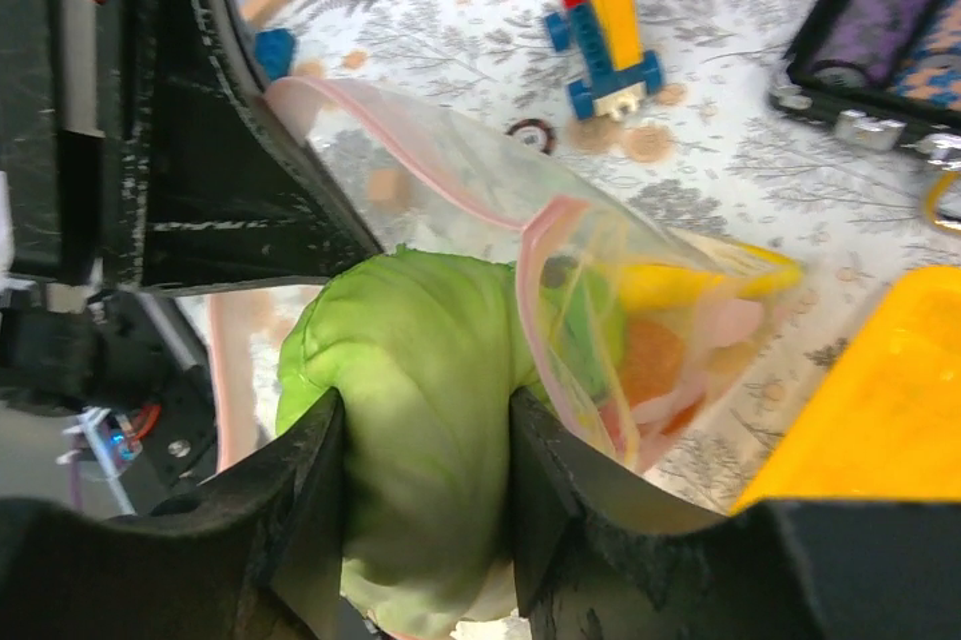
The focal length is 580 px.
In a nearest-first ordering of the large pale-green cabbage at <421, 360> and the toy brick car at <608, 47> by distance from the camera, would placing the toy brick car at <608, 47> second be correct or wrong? Correct.
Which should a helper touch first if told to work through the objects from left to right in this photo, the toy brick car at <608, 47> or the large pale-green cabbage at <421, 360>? The large pale-green cabbage.
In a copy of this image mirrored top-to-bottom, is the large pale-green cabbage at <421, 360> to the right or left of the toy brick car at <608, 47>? Left.
